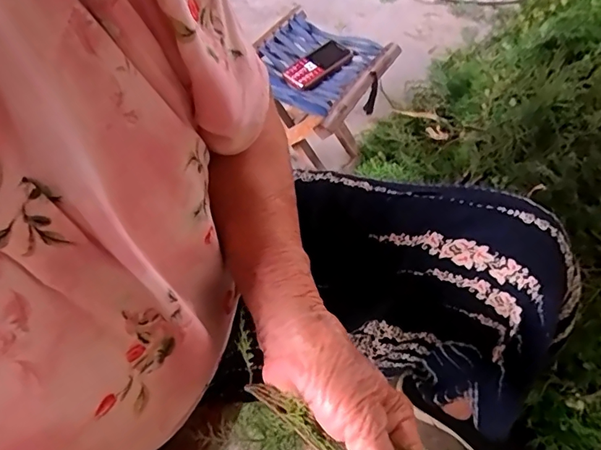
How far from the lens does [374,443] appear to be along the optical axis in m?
0.242

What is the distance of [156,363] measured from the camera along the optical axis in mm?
287

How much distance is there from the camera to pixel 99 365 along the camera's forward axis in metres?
0.249

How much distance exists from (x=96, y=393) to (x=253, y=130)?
18.0 cm

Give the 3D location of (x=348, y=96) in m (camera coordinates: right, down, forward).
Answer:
(0.075, -0.202, 0.721)

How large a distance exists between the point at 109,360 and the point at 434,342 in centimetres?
25.9

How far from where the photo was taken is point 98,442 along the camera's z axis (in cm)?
26.4

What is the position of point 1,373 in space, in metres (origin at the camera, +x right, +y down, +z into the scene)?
(-0.130, 0.065, 0.201)

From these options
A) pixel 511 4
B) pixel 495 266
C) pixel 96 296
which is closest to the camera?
pixel 96 296

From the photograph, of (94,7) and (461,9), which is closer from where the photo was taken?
(94,7)

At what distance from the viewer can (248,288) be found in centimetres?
30.5

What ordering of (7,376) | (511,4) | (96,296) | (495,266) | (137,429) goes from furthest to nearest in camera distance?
(511,4) → (495,266) → (137,429) → (96,296) → (7,376)

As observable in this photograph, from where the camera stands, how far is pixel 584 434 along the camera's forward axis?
0.588 m

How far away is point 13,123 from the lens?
0.181 metres

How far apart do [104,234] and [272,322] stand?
11.6 cm

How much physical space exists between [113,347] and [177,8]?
0.178m

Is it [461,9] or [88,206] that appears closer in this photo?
[88,206]

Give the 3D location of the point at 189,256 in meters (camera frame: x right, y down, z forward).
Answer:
(-0.068, 0.019, 0.283)

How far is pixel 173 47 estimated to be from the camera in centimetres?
23.3

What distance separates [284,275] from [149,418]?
12.7 centimetres

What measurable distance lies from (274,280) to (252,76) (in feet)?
0.427

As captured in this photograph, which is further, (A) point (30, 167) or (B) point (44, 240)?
(B) point (44, 240)

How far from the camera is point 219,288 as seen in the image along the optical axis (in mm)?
334
